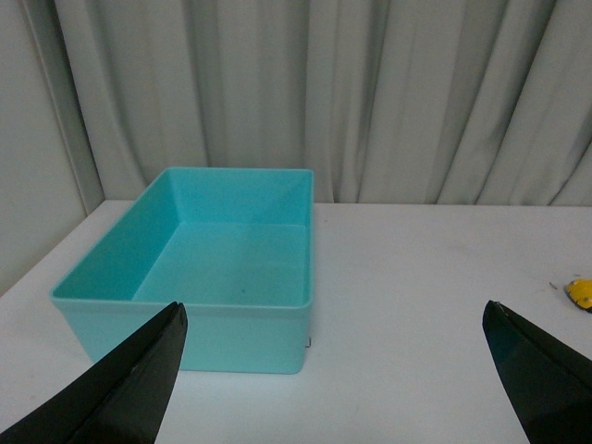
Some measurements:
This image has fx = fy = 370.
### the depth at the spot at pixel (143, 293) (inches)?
roughly 18.9 in

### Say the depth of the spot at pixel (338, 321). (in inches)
roughly 17.5 in

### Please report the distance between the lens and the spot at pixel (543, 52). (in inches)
roughly 20.1 in

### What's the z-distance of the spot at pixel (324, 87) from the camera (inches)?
roughly 21.0 in

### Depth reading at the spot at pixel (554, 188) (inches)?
roughly 23.9 in

